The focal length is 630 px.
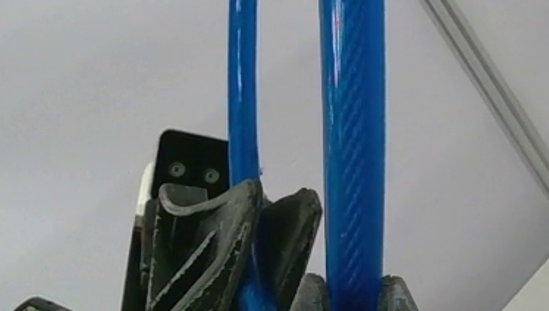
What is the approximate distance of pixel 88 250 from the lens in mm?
751

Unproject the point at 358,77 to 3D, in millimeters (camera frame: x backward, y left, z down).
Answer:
(-115, -16, -14)

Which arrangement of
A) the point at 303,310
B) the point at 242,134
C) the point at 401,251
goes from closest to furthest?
the point at 303,310, the point at 242,134, the point at 401,251

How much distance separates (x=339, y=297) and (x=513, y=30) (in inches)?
32.93

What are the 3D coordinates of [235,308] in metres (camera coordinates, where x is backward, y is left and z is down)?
(-0.223, 0.013, 0.054)

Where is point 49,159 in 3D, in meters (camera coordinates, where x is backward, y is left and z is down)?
(-0.750, 0.248, 0.006)

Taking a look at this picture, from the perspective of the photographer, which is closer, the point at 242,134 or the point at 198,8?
the point at 242,134

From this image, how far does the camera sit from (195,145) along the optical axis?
1.130ft

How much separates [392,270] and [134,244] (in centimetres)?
64.0

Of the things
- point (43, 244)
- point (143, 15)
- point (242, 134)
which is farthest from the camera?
point (143, 15)

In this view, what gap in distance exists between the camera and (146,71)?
798mm

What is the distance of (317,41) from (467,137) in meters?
0.273

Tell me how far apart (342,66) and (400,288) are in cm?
4.8

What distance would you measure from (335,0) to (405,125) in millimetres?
816

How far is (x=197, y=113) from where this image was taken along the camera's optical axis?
0.812 meters

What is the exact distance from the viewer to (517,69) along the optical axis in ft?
2.966

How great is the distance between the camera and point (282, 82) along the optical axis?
2.797 ft

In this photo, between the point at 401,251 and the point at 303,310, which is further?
the point at 401,251

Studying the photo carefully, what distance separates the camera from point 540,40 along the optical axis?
837mm

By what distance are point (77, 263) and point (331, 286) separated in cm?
67.0

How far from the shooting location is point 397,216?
88.7cm

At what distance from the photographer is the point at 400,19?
926mm

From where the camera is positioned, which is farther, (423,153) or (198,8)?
(423,153)
